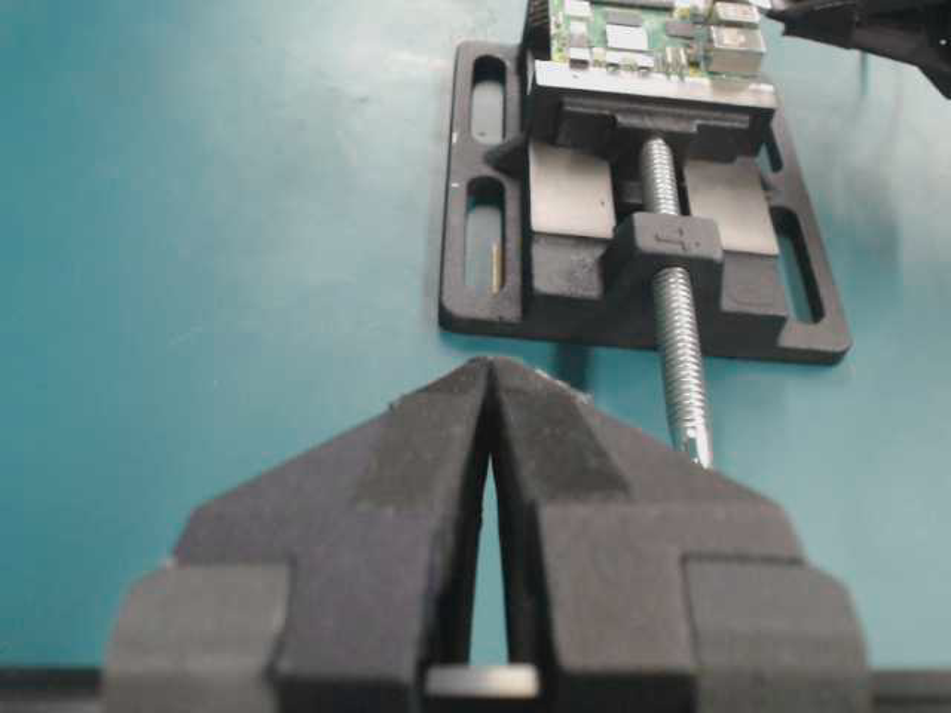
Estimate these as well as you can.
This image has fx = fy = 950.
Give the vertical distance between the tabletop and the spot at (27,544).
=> 0.0 cm
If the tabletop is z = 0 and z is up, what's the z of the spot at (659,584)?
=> 22.3 cm
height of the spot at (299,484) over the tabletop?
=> 21.1 cm
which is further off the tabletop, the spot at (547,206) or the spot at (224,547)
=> the spot at (224,547)
